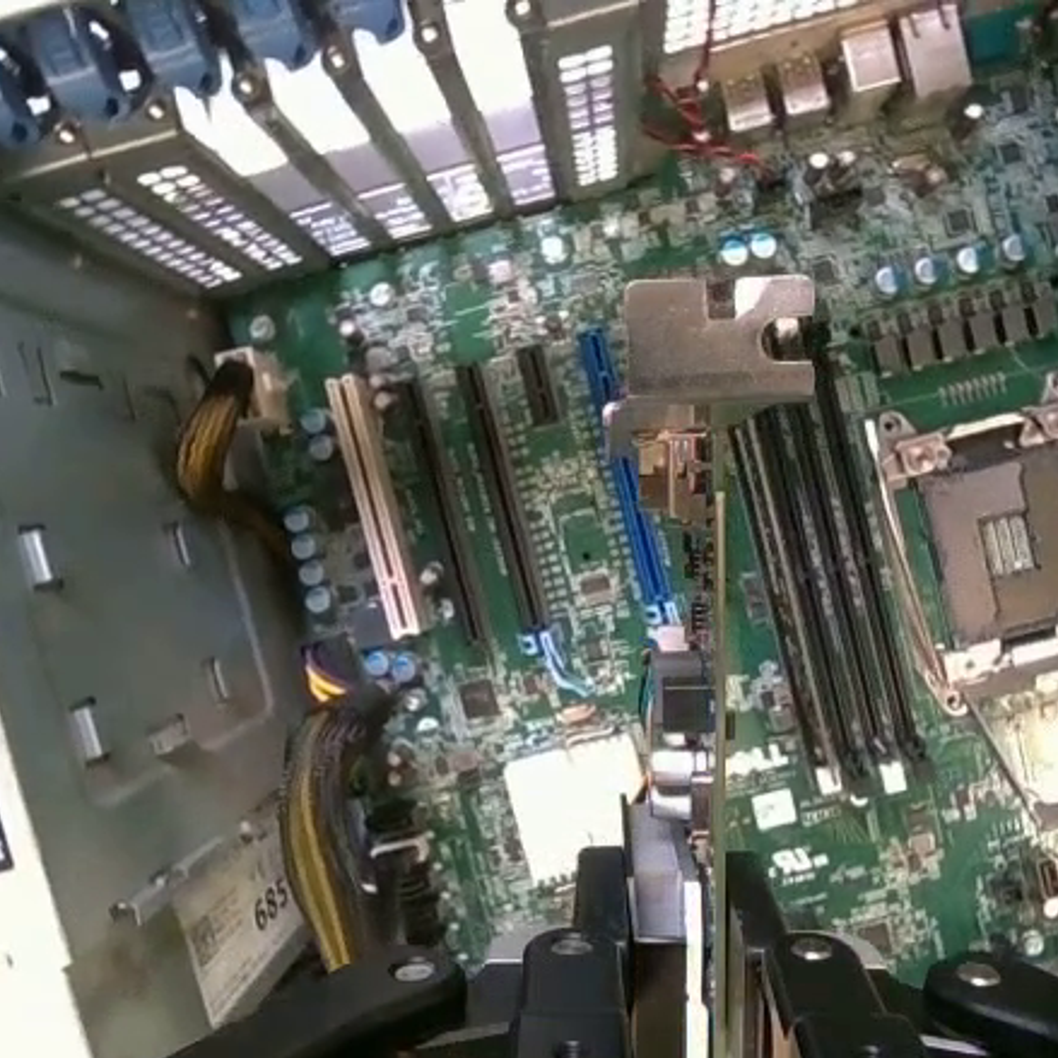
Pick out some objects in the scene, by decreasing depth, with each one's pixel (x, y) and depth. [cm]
- black memory module slot: [432, 456], 30.8 cm
- black memory module slot: [492, 454], 30.4 cm
- blue expansion slot: [596, 362], 30.2 cm
- red wire: [688, 102], 28.3 cm
- black yellow cable bundle: [206, 439], 24.9 cm
- black yellow cable bundle: [326, 753], 24.2 cm
- blue plastic latch: [75, 63], 18.7 cm

